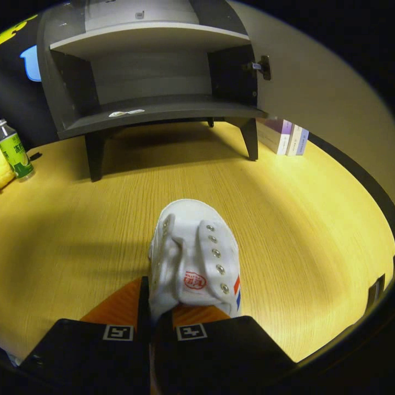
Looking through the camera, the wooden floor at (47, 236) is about 19 cm away.
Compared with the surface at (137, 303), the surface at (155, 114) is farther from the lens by 14 cm.
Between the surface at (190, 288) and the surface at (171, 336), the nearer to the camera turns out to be the surface at (171, 336).
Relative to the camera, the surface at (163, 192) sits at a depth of 27 cm.
